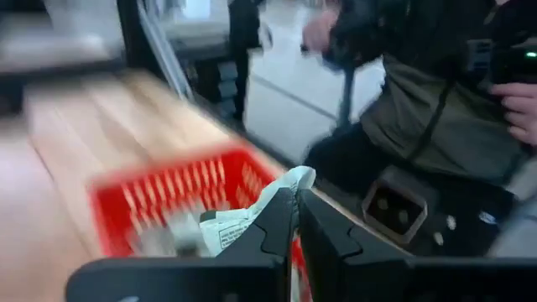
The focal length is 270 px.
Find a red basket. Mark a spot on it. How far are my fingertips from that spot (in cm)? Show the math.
Where the fingertips would meet: pixel (296, 200), depth ~ 11.0 cm
Red basket: pixel (213, 177), depth ~ 22.1 cm
Forward = object depth - fingertip depth = 22.1 - 11.0 = 11.1 cm
Right of the fingertips ~ -5.7 cm
Down from the fingertips ~ 0.1 cm
Distance = sqrt(forward**2 + right**2 + down**2) = sqrt(11.1**2 + (-5.7)**2 + 0.1**2) = 12.5 cm
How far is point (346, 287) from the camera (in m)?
0.056
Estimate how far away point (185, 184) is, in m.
0.207
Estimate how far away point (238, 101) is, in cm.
62.8
